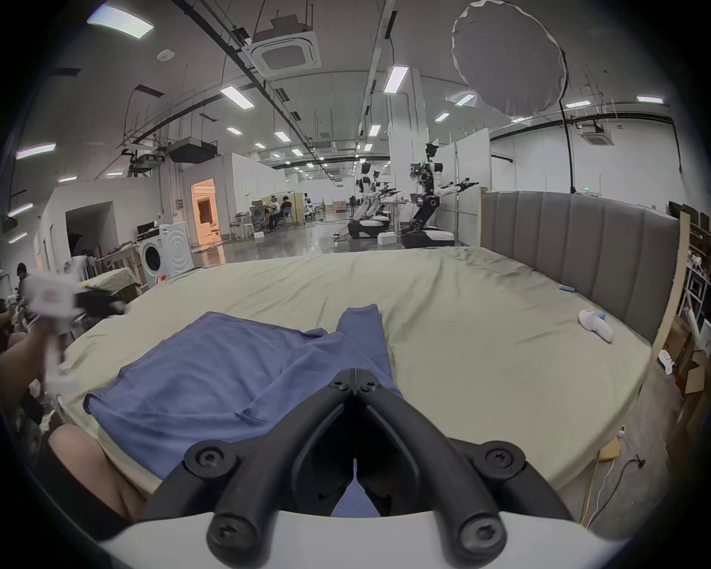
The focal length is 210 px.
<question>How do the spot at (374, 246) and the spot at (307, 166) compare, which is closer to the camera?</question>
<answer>Closer: the spot at (374, 246)</answer>
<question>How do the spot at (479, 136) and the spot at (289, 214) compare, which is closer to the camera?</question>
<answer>Closer: the spot at (479, 136)</answer>
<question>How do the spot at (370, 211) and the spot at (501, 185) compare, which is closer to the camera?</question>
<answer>Closer: the spot at (370, 211)</answer>
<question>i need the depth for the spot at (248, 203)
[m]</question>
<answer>Estimated at 7.08 m.</answer>
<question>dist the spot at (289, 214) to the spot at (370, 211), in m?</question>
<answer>4.15 m or so.</answer>
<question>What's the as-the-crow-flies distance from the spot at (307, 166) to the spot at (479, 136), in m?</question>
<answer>roughly 7.10 m</answer>
